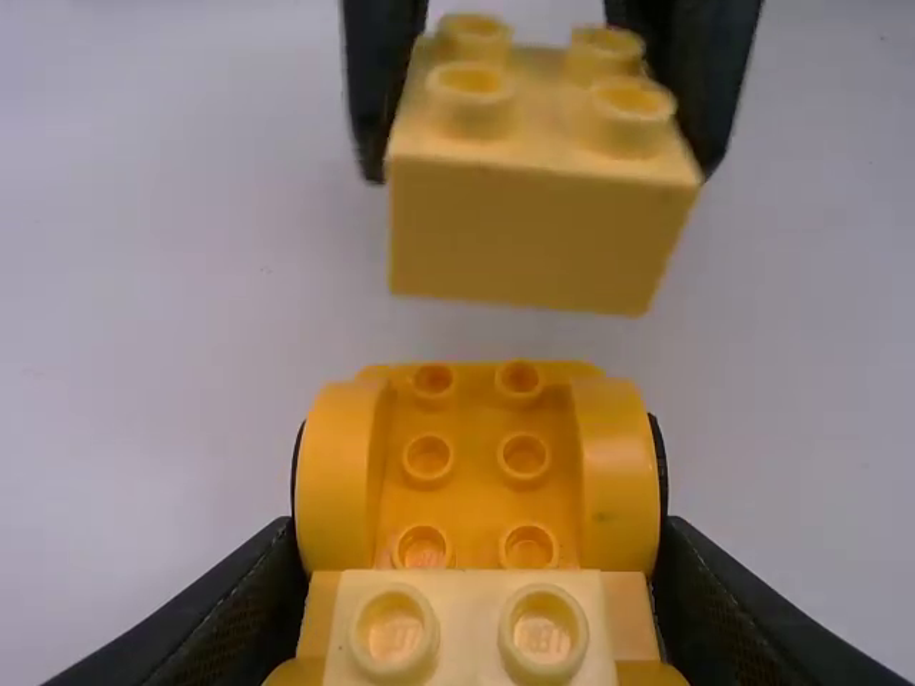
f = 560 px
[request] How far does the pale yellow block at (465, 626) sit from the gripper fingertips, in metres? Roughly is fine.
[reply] 0.03
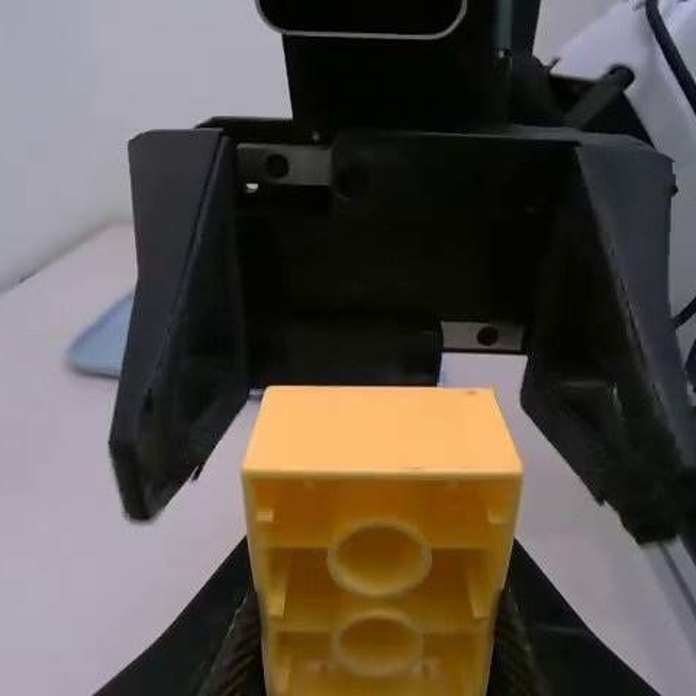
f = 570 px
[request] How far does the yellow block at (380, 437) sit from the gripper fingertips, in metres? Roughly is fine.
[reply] 0.04
